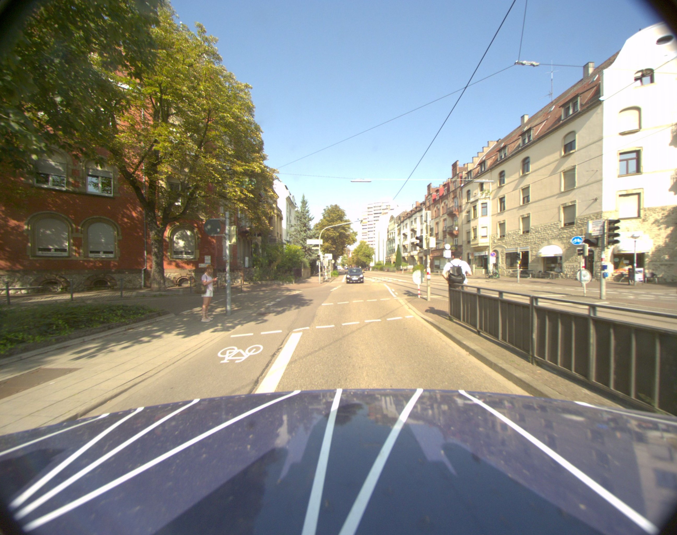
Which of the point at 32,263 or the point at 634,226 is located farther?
the point at 634,226

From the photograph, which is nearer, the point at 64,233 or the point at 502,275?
the point at 64,233

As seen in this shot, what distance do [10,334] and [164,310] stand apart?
5.39m

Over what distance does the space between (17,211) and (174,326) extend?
1129 centimetres

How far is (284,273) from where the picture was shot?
27.9 metres

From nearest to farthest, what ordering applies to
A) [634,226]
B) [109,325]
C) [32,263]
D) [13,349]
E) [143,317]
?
[13,349]
[109,325]
[143,317]
[32,263]
[634,226]

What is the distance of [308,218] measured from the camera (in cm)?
3720

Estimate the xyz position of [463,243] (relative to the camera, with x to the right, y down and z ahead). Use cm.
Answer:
(2125, -461, 4089)

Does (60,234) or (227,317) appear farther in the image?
(60,234)

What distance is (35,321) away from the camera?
15.8 feet

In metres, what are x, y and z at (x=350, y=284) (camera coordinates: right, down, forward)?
(0.93, 1.35, 21.65)

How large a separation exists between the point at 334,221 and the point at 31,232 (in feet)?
105

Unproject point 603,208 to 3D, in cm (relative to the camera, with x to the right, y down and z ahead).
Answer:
(2197, -512, 1983)

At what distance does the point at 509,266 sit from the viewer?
30559mm

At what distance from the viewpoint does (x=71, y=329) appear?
5082 mm

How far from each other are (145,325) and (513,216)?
120 feet

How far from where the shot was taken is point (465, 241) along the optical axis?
40.2 m

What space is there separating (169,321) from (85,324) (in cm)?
233

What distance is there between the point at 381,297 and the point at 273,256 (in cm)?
1714

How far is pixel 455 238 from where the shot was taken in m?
44.0

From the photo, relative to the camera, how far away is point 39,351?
4.34 meters

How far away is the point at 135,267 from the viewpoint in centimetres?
1637

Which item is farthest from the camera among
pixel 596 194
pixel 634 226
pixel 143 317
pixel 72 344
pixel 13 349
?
pixel 596 194
